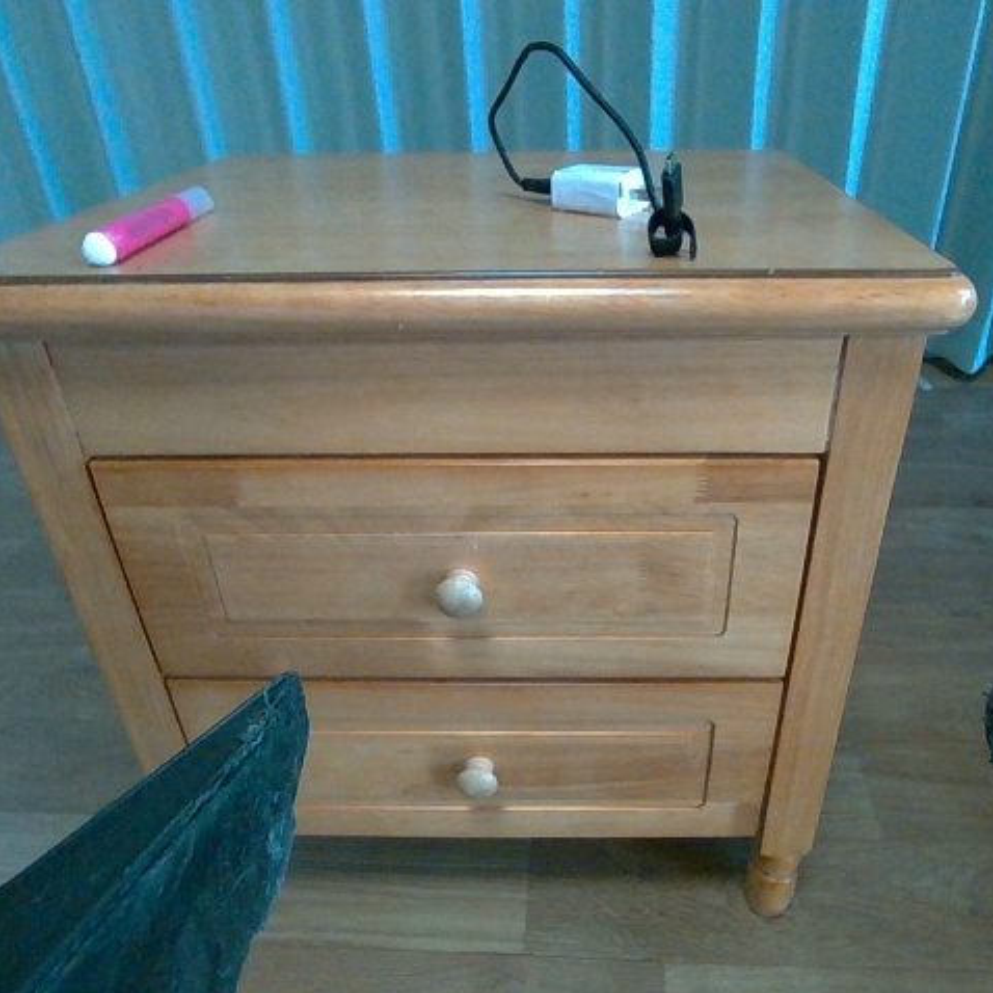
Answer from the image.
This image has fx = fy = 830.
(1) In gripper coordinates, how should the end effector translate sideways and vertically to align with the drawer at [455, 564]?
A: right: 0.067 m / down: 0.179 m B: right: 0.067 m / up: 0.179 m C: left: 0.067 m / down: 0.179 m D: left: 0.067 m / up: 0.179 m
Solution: C
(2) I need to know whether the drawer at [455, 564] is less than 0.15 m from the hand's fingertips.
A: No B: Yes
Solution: A
